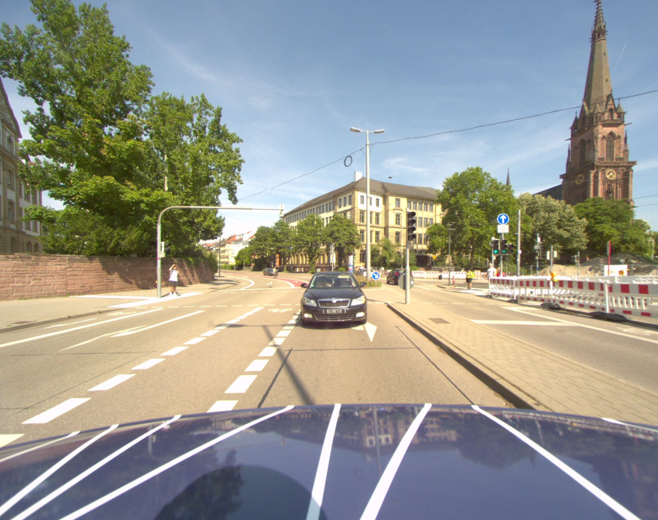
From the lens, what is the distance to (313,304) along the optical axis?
6.60 metres

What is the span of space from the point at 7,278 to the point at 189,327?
40.7 ft

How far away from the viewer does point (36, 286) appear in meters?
14.2

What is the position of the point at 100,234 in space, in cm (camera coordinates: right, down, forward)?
(-1296, -144, 1579)

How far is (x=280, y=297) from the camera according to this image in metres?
15.5

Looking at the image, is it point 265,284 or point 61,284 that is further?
point 265,284

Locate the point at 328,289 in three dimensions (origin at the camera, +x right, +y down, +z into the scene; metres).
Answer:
(0.00, 0.96, 8.64)

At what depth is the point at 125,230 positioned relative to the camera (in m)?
18.0

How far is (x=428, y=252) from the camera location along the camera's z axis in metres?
57.1

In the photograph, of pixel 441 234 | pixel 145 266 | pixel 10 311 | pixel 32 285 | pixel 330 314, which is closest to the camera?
pixel 330 314

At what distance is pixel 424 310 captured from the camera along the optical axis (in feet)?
29.2

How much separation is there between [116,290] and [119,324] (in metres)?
11.3

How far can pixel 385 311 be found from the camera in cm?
976

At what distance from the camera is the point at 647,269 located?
32.4m

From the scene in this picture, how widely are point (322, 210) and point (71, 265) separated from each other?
60.7 meters

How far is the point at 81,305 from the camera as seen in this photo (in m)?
13.0

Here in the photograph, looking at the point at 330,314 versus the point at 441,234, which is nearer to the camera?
the point at 330,314

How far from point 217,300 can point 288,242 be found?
61.9 meters

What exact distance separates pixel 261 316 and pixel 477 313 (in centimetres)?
776

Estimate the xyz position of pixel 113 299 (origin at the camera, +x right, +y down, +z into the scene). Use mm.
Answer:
(-11839, 2223, 15111)

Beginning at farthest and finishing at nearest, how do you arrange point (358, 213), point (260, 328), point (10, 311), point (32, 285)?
point (358, 213), point (32, 285), point (10, 311), point (260, 328)

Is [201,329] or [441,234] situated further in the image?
[441,234]

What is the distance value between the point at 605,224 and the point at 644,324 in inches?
2875
